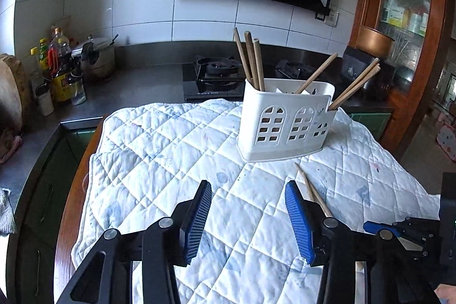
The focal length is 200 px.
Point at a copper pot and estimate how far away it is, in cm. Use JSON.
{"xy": [371, 40], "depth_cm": 78.9}
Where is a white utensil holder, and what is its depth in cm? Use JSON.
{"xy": [283, 124], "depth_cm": 33.3}
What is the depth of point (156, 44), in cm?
81.8
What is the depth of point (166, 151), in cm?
35.8
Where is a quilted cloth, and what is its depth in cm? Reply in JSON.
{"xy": [248, 285], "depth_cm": 18.2}
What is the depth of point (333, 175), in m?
0.36
